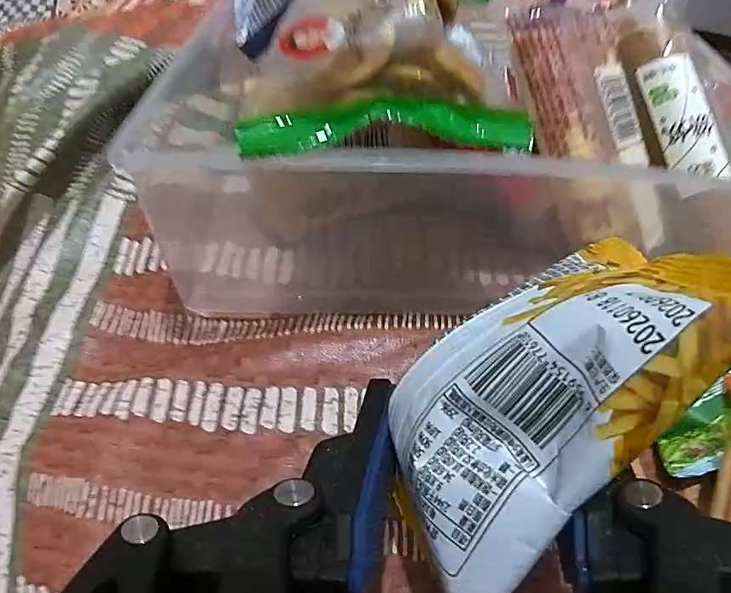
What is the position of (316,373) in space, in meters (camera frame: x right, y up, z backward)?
(-0.017, -0.026, -0.174)

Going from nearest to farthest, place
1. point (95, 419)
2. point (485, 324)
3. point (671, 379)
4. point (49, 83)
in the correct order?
point (671, 379), point (485, 324), point (95, 419), point (49, 83)

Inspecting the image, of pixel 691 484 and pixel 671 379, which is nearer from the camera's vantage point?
pixel 671 379

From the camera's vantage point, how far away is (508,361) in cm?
8.5

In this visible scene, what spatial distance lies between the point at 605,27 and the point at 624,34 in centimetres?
3.1

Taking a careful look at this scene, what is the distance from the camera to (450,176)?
13.6 centimetres

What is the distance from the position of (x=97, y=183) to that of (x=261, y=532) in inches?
8.29

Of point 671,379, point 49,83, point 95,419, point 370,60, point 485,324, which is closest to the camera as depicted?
point 671,379

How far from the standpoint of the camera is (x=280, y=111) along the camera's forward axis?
130 millimetres

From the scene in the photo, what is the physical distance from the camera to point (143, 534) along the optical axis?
0.236 feet

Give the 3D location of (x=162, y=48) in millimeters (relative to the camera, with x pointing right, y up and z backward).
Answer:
(-120, 133, -256)

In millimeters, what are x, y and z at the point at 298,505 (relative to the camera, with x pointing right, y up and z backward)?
(-12, -33, -80)

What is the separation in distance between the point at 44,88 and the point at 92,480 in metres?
0.207

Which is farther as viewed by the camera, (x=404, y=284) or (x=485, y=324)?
(x=404, y=284)

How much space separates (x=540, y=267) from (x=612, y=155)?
0.172 ft

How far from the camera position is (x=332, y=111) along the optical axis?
132 mm

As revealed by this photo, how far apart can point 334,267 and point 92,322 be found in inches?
4.11

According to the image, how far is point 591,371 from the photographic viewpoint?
73 millimetres

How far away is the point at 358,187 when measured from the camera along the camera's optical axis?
14.0 centimetres

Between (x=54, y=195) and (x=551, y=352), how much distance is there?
245 millimetres

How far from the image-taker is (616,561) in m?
0.064

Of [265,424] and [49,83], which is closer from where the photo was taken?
[265,424]

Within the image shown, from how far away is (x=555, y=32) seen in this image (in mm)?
164
